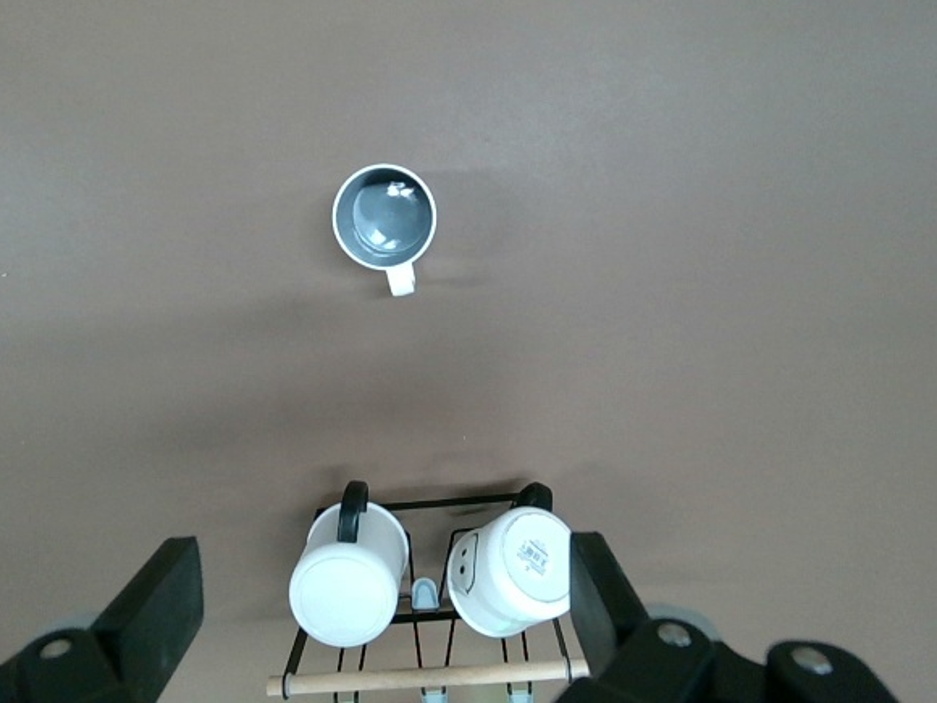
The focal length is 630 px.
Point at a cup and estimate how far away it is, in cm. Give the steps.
Position in the image: (346, 580)
Edges: (324, 642), (377, 506)
Apparent span = sqrt((377 - 324)**2 + (642 - 506)**2) = 146 px
Real span ~ 11.7 cm
Distance = focal length * real span / apparent span = 630 * 11.7 / 146 = 50.5 cm
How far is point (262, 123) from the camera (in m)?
0.569
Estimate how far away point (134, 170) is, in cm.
57.9
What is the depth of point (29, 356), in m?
0.614
